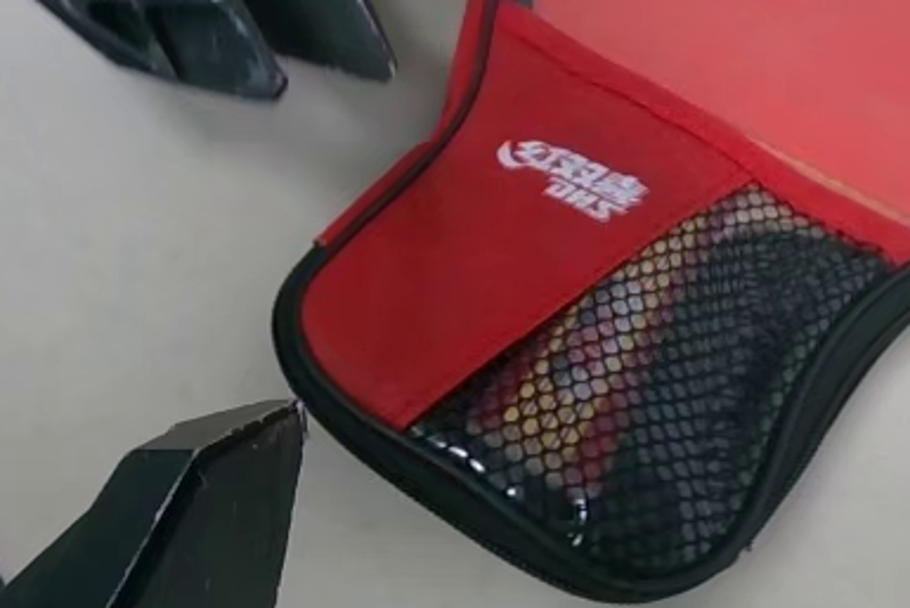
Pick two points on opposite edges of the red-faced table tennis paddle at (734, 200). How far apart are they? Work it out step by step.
True size: about 13.0 cm
Opposite edges: (469, 10), (905, 322)
Apparent size = sqrt((905 - 469)^2 + (322 - 10)^2) = 536 px
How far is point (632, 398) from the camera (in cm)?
18.9
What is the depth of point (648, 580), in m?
0.177
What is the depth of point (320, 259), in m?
0.207
